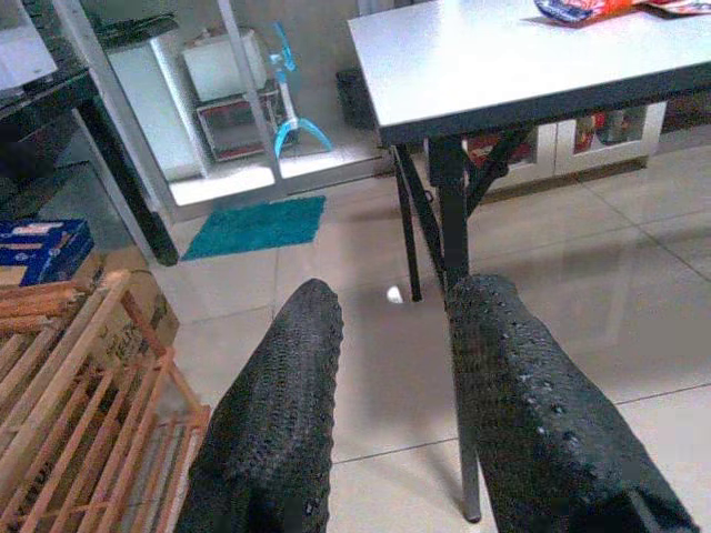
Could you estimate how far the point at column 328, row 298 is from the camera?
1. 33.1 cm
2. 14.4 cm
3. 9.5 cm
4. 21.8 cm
3. 9.5 cm
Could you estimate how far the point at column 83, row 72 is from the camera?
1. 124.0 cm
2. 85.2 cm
1. 124.0 cm
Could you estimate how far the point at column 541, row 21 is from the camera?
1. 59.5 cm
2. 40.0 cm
1. 59.5 cm
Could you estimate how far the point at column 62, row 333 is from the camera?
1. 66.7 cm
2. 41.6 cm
1. 66.7 cm
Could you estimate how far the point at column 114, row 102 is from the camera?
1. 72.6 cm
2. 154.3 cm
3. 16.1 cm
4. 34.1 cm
2. 154.3 cm
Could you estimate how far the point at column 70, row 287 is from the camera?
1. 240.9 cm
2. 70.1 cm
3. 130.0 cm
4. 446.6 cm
2. 70.1 cm
